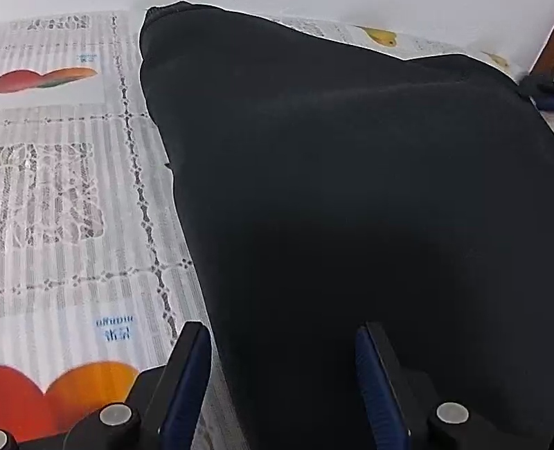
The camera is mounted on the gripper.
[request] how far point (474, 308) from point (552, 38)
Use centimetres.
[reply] approx. 72.6 centimetres
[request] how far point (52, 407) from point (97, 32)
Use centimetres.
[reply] approx. 31.5 centimetres
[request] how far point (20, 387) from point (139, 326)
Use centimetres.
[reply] approx. 6.1 centimetres
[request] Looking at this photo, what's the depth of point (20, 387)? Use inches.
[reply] approx. 5.6 inches
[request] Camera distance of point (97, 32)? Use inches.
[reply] approx. 12.9 inches
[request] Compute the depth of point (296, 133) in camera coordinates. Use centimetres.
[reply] approx. 17.9 centimetres
